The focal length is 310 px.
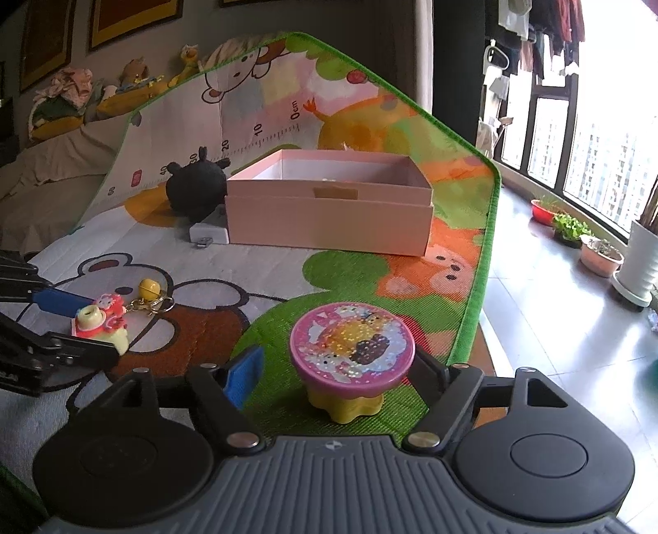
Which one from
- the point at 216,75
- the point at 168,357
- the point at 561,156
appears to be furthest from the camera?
the point at 561,156

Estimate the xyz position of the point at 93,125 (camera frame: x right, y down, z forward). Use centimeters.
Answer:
(-126.3, -79.9, 107.9)

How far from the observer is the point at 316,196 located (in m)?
0.268

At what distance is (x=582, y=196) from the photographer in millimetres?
1901

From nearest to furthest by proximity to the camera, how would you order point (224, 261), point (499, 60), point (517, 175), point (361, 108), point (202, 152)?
1. point (224, 261)
2. point (202, 152)
3. point (361, 108)
4. point (499, 60)
5. point (517, 175)

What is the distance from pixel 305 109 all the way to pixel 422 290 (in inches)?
20.48

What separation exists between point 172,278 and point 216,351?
111 millimetres

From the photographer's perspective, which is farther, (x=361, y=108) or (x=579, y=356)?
(x=579, y=356)

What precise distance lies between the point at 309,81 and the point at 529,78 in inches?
122.82

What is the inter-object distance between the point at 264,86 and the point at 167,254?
53.9 centimetres

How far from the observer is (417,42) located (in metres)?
0.677

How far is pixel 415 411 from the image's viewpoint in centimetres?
14.3

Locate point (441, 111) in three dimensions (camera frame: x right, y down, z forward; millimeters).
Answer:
(417, -646, 1016)

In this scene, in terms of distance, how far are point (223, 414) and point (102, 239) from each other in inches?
14.95

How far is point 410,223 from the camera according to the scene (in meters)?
0.268

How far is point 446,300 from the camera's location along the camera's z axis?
22.9cm

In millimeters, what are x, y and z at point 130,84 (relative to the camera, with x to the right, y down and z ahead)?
(-1013, -959, 1042)

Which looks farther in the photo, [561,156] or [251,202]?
[561,156]

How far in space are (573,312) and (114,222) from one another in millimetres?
1627

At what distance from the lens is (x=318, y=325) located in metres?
0.125

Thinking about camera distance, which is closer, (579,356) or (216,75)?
(216,75)

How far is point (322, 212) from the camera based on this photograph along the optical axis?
27.4cm

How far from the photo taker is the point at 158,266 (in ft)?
0.869
